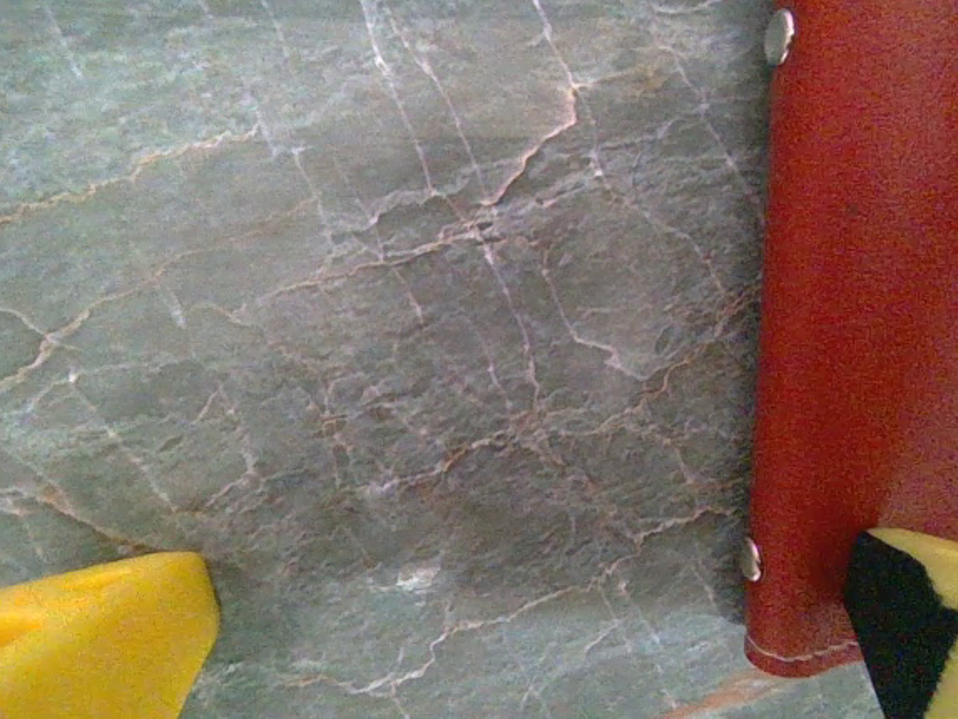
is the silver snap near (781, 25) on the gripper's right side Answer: yep
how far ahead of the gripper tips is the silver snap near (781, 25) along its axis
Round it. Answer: 2 cm from the fingertips.
